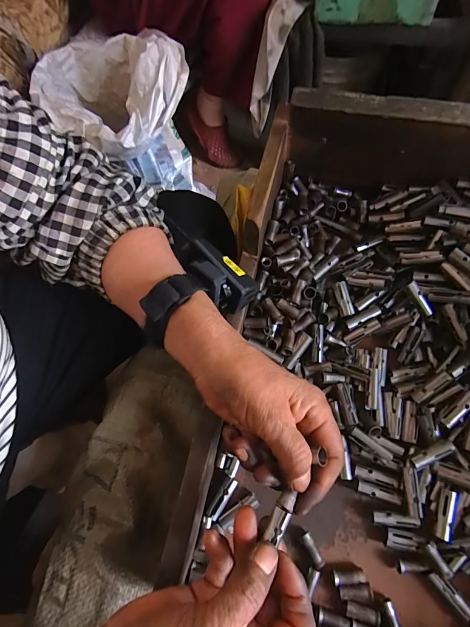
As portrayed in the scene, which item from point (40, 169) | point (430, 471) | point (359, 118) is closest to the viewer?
point (40, 169)

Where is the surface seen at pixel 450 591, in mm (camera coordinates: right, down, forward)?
(165, 213, 260)

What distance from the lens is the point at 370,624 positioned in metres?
0.260

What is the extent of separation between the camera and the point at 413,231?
35.8cm

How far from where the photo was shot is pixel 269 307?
0.320m

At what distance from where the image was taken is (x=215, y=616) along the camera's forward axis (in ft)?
0.574

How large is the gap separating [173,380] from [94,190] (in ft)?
0.630

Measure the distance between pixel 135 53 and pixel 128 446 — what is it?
0.766 meters

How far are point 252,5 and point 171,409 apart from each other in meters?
0.814

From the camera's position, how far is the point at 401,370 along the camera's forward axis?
1.057ft

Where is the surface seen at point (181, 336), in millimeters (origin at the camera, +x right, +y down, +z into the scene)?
(-40, 17, 257)

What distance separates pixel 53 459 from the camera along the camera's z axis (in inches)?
17.10

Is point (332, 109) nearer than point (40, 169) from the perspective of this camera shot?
No

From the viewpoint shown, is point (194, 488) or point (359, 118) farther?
point (359, 118)

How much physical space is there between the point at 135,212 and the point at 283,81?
0.630m

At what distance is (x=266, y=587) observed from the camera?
0.636 feet

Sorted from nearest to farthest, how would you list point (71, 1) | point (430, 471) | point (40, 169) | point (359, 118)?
point (40, 169) < point (430, 471) < point (359, 118) < point (71, 1)

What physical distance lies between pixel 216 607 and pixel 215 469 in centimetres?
13.4

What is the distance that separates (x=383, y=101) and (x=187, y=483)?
0.373 metres

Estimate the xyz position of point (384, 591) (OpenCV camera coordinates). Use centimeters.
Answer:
(12.0, 22.3, 27.3)

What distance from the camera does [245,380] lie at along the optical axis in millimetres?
221

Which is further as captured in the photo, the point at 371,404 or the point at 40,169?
the point at 371,404

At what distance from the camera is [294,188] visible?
15.36 inches
